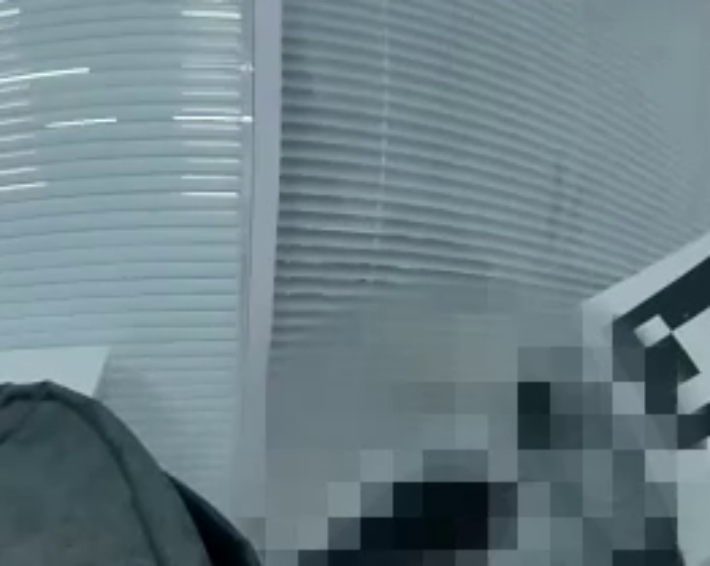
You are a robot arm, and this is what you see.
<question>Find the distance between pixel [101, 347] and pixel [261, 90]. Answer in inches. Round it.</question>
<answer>Looks like 15 inches.</answer>
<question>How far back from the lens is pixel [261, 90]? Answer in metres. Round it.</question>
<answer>Roughly 0.53 metres from the viewpoint.</answer>
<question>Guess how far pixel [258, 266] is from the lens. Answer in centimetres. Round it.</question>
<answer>Its depth is about 55 centimetres.</answer>
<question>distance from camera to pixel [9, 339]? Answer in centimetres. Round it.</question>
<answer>It's about 43 centimetres away.</answer>
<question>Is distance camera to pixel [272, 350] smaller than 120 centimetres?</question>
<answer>Yep</answer>
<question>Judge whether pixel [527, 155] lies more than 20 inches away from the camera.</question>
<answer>Yep</answer>
